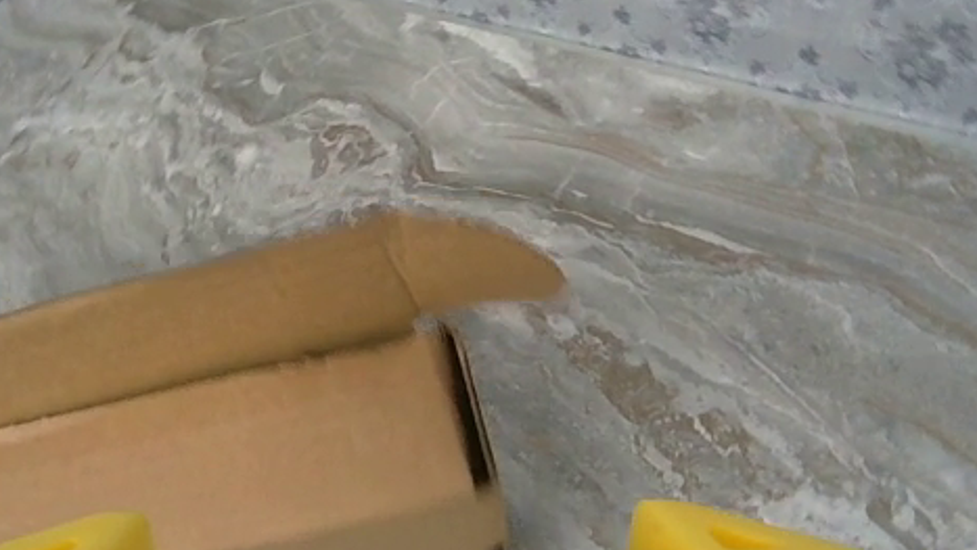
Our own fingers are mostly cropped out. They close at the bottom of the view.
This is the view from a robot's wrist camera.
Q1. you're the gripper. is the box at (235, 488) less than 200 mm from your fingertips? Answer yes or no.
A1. Yes.

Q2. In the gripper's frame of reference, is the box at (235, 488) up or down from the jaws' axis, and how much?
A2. Down by 81 mm.

